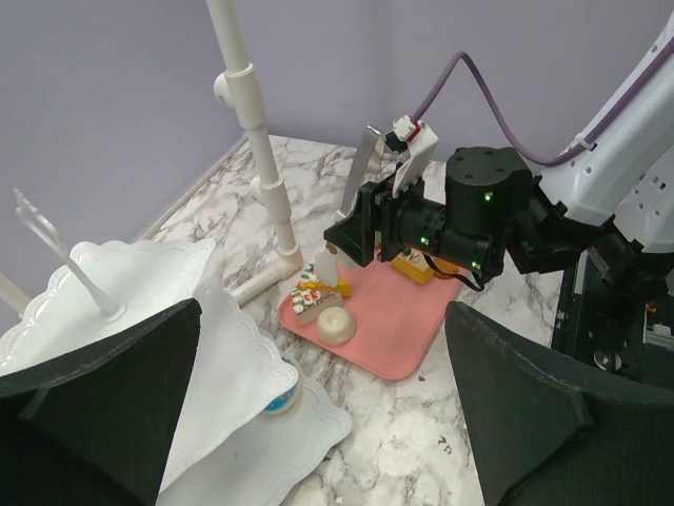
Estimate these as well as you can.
Need to know the nearer one: pixel (92, 459) or pixel (175, 352). Answer in a sentence. Answer: In this photo, of pixel (92, 459) and pixel (175, 352), the one closer to the camera is pixel (92, 459).
Distance of pixel (85, 389) from the lens? No need to be exact. Answer in a sentence. Answer: The depth at pixel (85, 389) is 8 cm.
Any idea how far pixel (153, 206) is from pixel (17, 133)? No need to be exact. Answer in a sentence. Answer: A string stretched from pixel (153, 206) to pixel (17, 133) would measure 26 cm.
Between pixel (73, 362) and pixel (85, 389), how far is it? No need to be exact. Answer in a sentence. Answer: The actual distance between pixel (85, 389) and pixel (73, 362) is close to 1 cm.
Pixel (175, 352) is how far from pixel (88, 377)? No need to be exact. Answer in a sentence. Answer: As the crow flies, pixel (88, 377) to pixel (175, 352) is 4 cm.
Which one's nearer, pixel (17, 133) or pixel (88, 377)? Answer in a sentence. Answer: Between pixel (17, 133) and pixel (88, 377), the one that comes first in depth is pixel (88, 377).
How far into the scene is pixel (153, 206), counting from the camera? No need to be exact. Answer in a sentence. Answer: From where the picture was taken, pixel (153, 206) is about 81 cm away.
Pixel (73, 362) — depth? No need to be exact. Answer in a sentence. Answer: The range from the camera to pixel (73, 362) is 9 cm.
